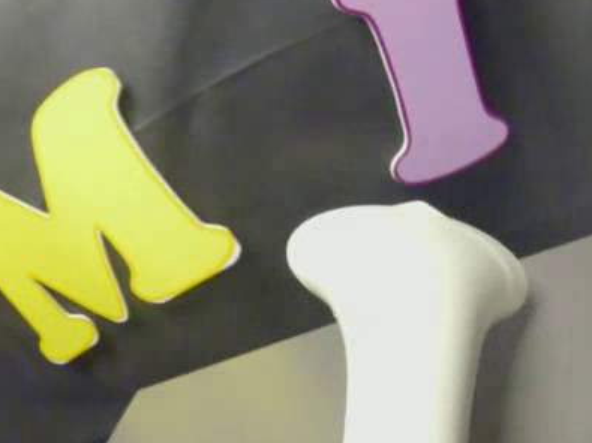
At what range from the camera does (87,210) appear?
537 millimetres

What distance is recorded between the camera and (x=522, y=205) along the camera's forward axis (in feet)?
1.691

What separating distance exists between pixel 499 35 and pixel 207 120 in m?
0.318

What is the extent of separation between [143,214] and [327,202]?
211 millimetres

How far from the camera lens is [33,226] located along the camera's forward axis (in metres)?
0.544

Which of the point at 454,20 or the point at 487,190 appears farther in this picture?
the point at 487,190

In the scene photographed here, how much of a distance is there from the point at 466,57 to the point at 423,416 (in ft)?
1.503

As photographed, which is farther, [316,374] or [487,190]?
[487,190]

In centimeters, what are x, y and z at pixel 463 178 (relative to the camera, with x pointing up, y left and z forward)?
(5.9, -18.2, 51.4)

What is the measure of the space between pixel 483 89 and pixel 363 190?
0.184m

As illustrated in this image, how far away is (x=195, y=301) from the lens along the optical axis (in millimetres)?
575

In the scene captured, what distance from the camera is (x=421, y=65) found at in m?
0.468

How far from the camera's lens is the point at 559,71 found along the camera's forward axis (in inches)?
16.88

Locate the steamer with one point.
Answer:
(403, 434)

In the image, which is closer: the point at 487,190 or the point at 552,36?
the point at 552,36

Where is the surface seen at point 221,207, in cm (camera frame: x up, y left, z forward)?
(2.0, 8.4, 53.7)

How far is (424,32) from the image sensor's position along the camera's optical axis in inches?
17.78

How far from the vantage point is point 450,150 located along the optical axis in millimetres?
503
